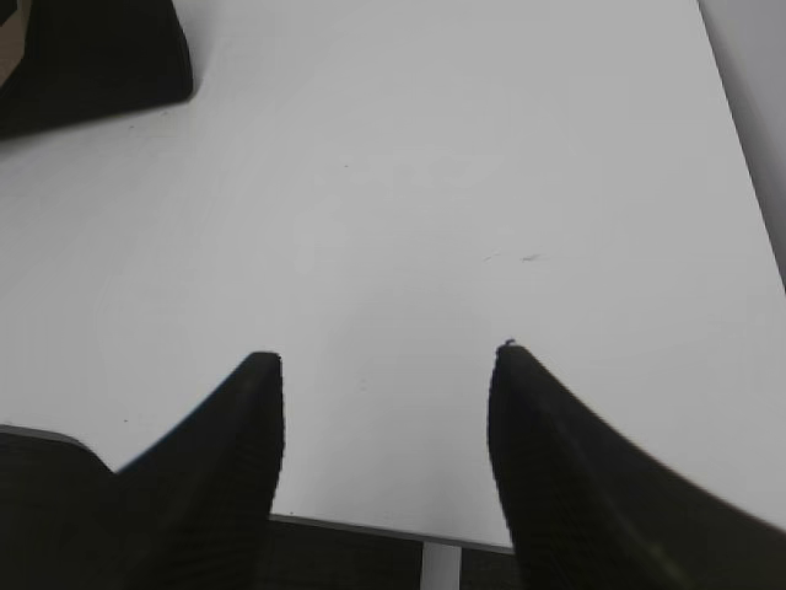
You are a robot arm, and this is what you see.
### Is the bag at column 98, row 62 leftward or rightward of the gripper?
Left.

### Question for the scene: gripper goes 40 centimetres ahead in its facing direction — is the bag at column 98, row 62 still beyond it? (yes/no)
No.

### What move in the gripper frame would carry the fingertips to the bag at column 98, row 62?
Left 17.8 centimetres, up 3.5 centimetres and forward 31.1 centimetres.

